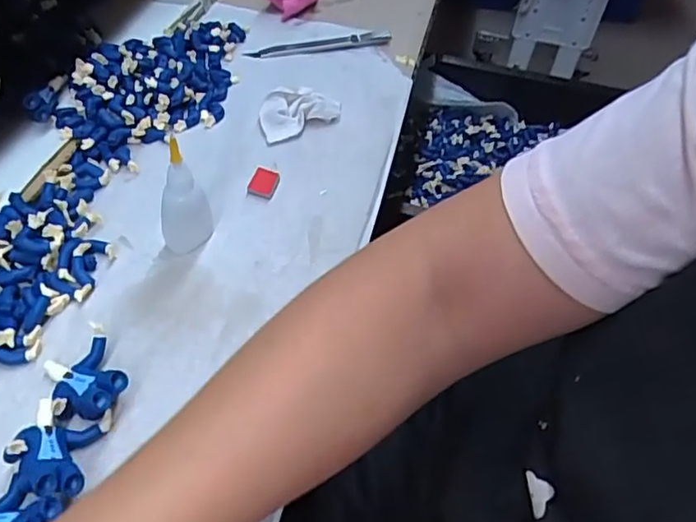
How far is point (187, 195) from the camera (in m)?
0.36
